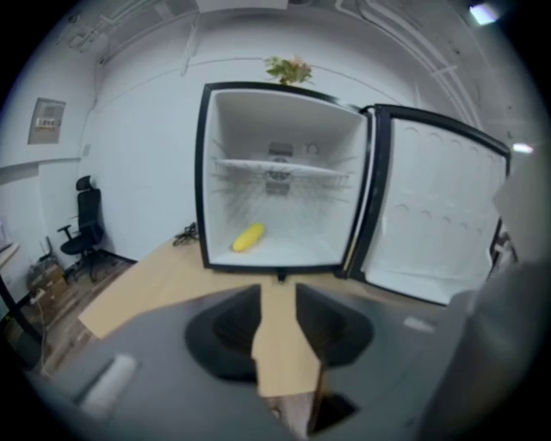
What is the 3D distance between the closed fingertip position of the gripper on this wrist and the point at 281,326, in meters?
0.189

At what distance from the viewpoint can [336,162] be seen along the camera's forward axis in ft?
1.261

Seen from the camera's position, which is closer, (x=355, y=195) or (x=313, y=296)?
(x=313, y=296)

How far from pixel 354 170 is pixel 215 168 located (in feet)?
1.155

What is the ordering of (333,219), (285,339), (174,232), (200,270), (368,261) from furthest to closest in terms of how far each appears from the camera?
(174,232)
(333,219)
(200,270)
(368,261)
(285,339)

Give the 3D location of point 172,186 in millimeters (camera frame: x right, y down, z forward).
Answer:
(-768, -255, 793)

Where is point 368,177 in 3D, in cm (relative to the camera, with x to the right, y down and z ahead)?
(22.9, -10.8, 27.8)

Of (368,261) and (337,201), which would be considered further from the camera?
(337,201)

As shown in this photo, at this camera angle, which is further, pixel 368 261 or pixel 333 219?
pixel 333 219

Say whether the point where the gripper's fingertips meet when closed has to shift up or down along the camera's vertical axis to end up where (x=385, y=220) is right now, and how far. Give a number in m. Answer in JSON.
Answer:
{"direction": "up", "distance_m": 0.053}

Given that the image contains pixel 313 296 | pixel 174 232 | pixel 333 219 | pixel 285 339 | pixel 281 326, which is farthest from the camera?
pixel 174 232

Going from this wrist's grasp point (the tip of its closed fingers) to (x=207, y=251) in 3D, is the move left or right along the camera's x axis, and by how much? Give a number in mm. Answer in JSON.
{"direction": "left", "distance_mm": 181}

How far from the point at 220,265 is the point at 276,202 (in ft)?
0.974

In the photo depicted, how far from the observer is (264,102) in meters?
0.236

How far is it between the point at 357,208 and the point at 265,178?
32.1 centimetres

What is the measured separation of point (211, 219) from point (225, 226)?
0.365 ft

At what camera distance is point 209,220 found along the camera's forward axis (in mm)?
286

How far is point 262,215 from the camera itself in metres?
0.503

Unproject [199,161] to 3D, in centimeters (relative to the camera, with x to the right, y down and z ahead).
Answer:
(-16.3, -12.5, 23.6)

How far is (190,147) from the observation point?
73.9cm

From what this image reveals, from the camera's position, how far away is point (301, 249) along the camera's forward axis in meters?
0.416

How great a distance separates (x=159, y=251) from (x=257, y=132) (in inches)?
22.29

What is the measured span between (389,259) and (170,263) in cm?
63.2

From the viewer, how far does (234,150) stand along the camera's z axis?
400 millimetres

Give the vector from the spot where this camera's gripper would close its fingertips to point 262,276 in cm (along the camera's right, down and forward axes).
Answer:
(-5.0, 10.7, 24.3)

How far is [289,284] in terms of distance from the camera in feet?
1.086

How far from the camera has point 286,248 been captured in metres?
0.415
